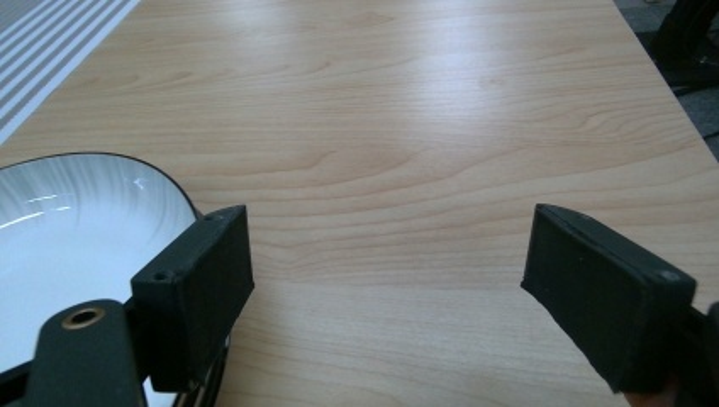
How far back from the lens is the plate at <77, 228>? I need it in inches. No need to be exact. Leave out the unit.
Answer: 7
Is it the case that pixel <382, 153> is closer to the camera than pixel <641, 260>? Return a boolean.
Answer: false
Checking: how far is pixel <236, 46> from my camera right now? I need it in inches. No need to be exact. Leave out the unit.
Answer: 13
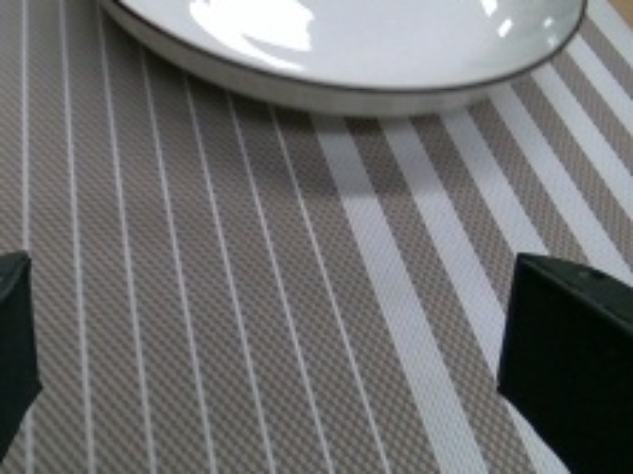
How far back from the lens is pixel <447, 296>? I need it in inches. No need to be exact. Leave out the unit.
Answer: 7
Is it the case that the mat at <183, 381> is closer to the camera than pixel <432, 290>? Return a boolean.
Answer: true
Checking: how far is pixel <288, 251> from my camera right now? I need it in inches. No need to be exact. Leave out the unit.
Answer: 7
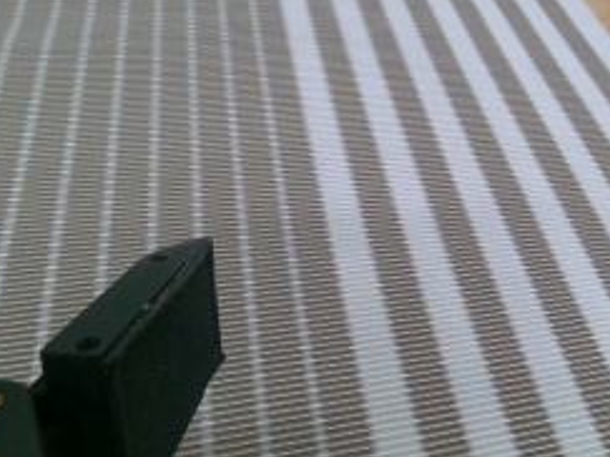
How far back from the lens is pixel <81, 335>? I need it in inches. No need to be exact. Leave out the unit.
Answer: 3
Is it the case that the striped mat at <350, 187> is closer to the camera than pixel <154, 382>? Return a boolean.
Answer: false
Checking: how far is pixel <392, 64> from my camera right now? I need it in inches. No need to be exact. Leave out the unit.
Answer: 9
